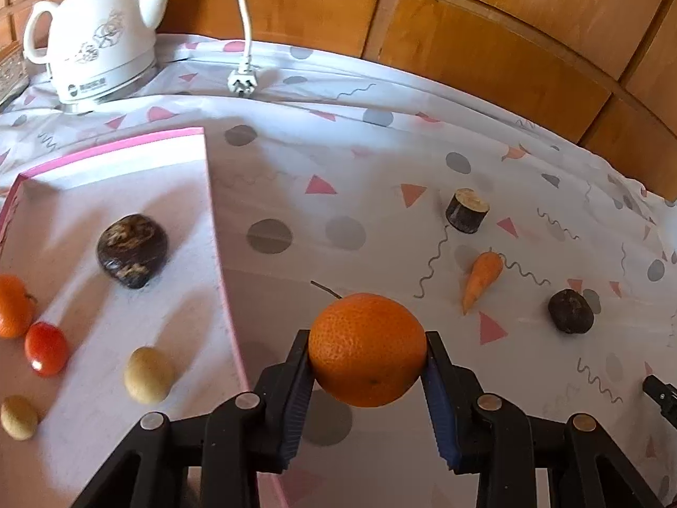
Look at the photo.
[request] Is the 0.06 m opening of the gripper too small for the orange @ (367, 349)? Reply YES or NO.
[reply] NO.
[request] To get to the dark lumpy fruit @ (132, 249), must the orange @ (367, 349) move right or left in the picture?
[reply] Left.
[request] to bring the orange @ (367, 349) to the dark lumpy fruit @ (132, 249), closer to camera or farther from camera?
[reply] Farther.
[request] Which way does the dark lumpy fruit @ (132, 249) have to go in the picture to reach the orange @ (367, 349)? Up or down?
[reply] Down.
